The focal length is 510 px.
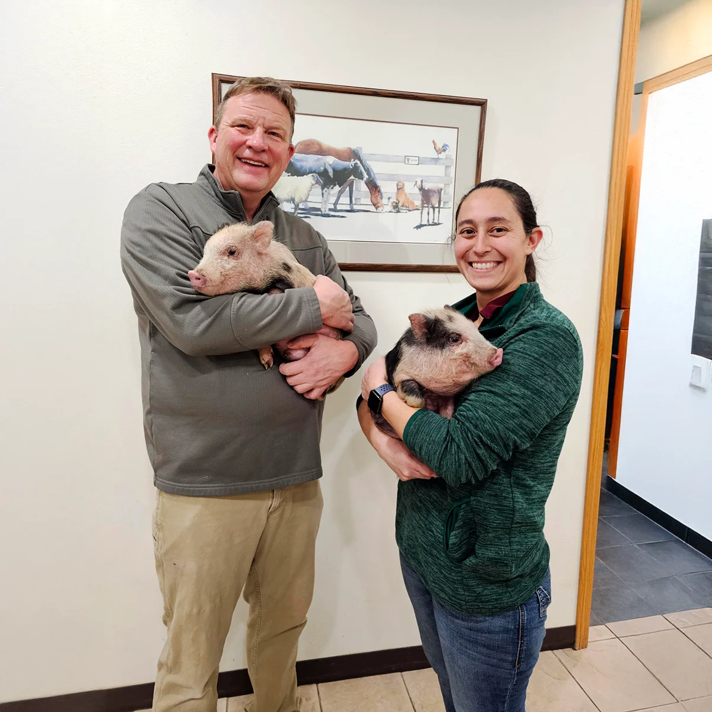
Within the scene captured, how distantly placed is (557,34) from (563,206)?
0.70 metres

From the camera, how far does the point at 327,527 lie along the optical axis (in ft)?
7.47

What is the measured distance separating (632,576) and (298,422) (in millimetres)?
2737

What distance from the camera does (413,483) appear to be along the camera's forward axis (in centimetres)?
145

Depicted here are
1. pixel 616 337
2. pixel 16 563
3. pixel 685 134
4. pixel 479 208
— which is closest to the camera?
pixel 479 208

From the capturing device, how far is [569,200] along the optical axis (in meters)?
2.25

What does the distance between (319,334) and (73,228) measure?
1083 mm

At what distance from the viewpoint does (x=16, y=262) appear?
6.11 ft

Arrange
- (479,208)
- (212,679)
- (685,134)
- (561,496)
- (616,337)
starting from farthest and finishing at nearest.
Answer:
(616,337), (685,134), (561,496), (212,679), (479,208)

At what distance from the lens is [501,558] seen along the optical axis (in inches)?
48.3

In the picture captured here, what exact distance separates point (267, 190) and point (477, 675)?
1.50 metres

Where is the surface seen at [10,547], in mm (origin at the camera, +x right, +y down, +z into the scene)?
(-1374, 764, 2016)

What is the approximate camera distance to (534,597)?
133cm

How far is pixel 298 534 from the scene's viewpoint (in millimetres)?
1753

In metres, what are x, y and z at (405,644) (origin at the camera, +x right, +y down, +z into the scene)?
(0.24, 1.39, 2.43)

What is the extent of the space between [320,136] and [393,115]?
0.31 meters

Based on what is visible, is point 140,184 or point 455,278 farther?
point 455,278

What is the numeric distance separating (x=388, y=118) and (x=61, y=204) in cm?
128

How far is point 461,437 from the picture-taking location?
115 cm

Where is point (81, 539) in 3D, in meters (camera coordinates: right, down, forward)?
(-1.12, 0.75, 2.07)

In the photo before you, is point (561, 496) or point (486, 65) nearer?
point (486, 65)

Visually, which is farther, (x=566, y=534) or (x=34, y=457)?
(x=566, y=534)

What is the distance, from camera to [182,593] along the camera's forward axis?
1562 mm
